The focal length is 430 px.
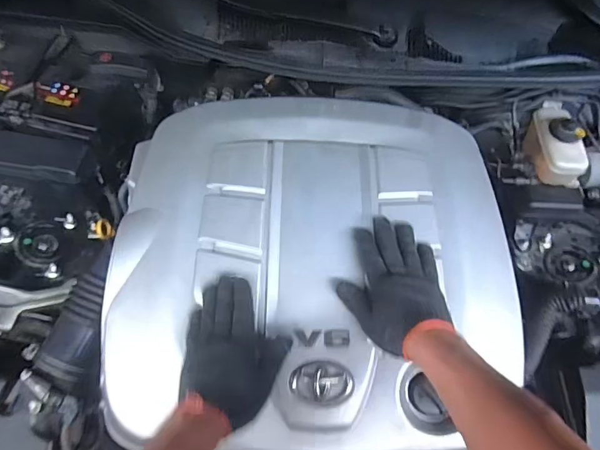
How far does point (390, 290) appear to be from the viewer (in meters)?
0.525

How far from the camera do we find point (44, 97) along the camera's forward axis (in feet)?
2.391

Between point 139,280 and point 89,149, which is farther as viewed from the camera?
point 89,149

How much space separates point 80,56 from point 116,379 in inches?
21.79

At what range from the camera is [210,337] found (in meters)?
0.524

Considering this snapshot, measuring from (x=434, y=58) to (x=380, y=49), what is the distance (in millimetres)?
98

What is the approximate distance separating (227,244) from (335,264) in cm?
15.3

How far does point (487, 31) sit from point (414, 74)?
0.519ft

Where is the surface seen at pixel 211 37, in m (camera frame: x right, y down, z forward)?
(-0.153, -0.322, 0.770)

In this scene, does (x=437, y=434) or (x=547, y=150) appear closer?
(x=437, y=434)

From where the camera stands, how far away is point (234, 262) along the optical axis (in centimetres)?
59.8

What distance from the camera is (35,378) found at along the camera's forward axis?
0.573m

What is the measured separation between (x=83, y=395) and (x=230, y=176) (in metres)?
0.378

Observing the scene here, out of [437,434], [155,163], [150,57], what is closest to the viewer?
[437,434]

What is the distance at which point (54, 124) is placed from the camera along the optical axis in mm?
714

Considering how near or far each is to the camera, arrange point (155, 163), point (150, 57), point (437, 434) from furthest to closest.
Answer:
1. point (150, 57)
2. point (155, 163)
3. point (437, 434)

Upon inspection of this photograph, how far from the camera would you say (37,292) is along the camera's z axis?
0.696m

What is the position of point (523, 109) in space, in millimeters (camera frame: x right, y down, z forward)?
(411, -211, 815)

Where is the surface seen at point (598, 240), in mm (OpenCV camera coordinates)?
(537, 30, 783)

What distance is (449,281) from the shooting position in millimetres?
619

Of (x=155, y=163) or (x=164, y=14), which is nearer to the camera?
(x=155, y=163)

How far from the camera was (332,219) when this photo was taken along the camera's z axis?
0.630 m

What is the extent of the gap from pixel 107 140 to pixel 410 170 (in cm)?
52.1
